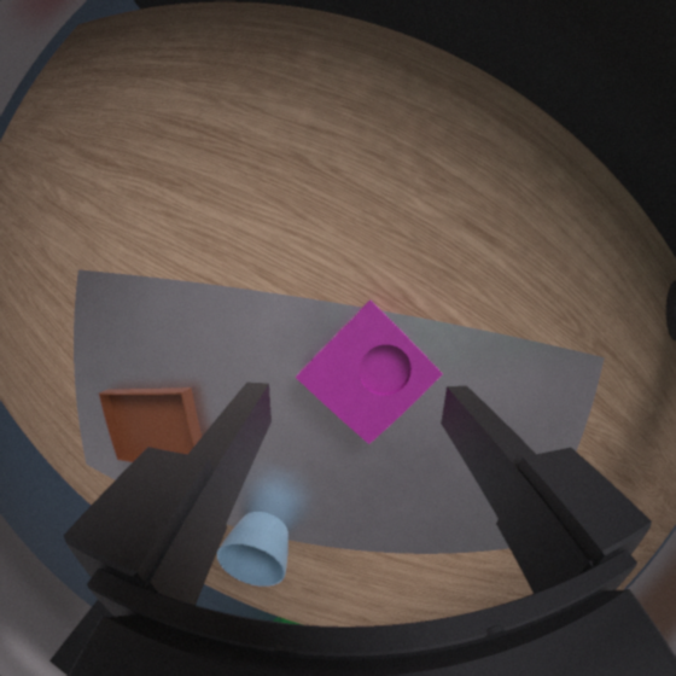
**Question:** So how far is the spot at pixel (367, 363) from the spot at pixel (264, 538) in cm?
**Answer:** 19.1

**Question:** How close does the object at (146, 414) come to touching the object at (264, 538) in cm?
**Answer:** 6.8

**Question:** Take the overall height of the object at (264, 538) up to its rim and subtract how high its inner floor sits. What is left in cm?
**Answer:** 5.5

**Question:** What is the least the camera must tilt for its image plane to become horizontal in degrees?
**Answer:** 7

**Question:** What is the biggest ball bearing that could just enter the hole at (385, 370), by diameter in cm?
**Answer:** 4.1

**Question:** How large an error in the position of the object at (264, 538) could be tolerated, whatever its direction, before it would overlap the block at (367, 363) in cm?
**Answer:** 13.6

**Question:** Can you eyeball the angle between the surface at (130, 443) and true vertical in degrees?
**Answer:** 90

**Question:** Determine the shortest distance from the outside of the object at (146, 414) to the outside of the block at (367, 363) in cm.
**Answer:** 11.0

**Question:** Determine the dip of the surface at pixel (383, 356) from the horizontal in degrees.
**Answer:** 0

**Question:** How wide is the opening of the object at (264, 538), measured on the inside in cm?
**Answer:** 6.5

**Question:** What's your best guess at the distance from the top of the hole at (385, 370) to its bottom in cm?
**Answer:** 0.8

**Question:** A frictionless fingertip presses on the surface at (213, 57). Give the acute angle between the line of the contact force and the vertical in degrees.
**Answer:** 0

